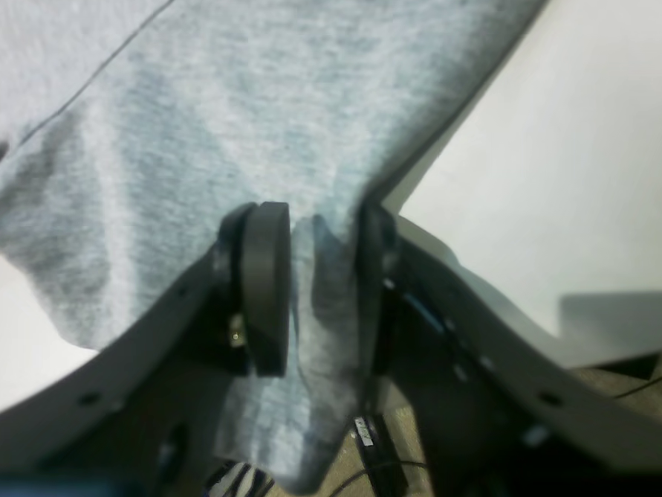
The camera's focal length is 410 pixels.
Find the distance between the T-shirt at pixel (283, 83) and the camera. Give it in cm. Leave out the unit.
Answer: 11.5
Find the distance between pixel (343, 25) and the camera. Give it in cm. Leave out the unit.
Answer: 10.7
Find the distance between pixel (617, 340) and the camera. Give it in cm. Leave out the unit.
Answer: 9.1
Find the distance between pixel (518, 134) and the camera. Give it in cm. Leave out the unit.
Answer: 9.5
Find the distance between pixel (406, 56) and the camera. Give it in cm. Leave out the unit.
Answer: 9.9
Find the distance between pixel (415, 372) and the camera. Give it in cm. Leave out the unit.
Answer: 8.3
